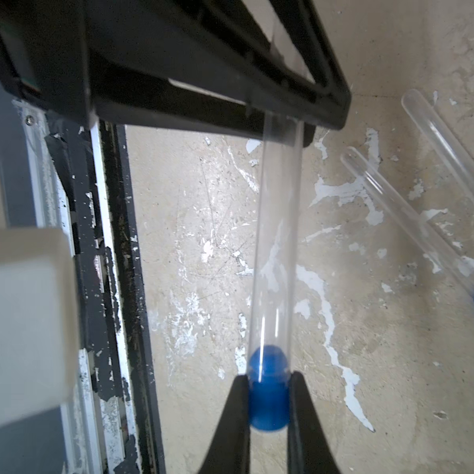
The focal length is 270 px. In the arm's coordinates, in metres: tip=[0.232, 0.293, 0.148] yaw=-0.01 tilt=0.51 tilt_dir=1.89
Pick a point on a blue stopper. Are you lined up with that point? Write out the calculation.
Blue stopper: at (270, 398)
Spot straight below the gripper: (294, 304)
Offset right in the image ≈ 0.004 m
Offset up in the image ≈ 0.004 m
Image right, in the arm's axes = (cos(yaw), sin(yaw)) = (cos(-0.01), sin(-0.01)) = (1.000, -0.010)
Image up, in the arm's axes = (-sin(yaw), cos(yaw)) = (0.010, 1.000)
Move = offset right × image right + offset up × image up = 0.004 × (1.000, -0.010) + 0.004 × (0.010, 1.000) = (0.004, 0.004) m
Target = tip + move = (0.232, 0.293) + (0.004, 0.004) = (0.236, 0.297) m
Distance to move = √(0.004² + 0.004²) = 0.006 m
Lined up (within 0.02 m)? 0.006 < 0.02, so yes
